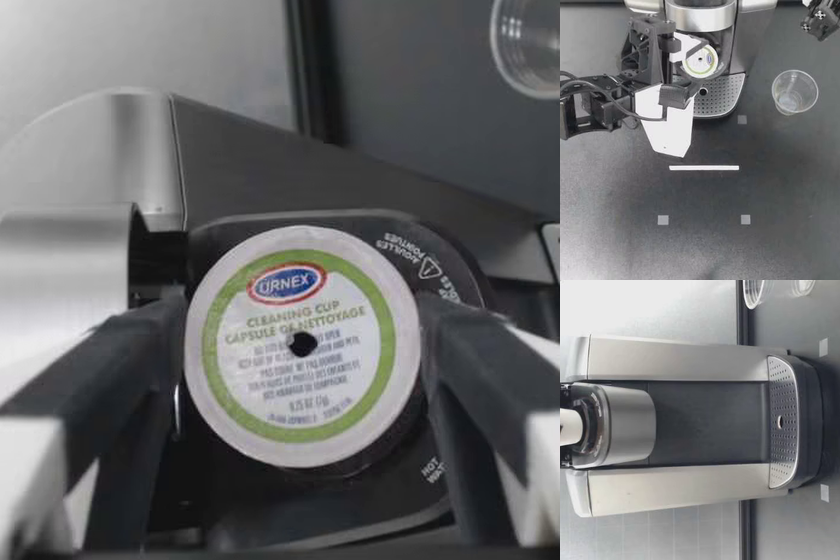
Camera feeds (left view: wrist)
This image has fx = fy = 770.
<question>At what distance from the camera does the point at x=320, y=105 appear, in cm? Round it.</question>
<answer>62</answer>
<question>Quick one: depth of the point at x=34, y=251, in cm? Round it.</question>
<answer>19</answer>
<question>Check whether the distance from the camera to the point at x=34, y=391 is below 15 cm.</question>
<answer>yes</answer>
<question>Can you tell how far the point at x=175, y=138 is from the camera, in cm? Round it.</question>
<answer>29</answer>
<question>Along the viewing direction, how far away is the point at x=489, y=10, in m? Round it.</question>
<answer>0.50</answer>
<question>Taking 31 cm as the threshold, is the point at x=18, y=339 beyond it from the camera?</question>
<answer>no</answer>
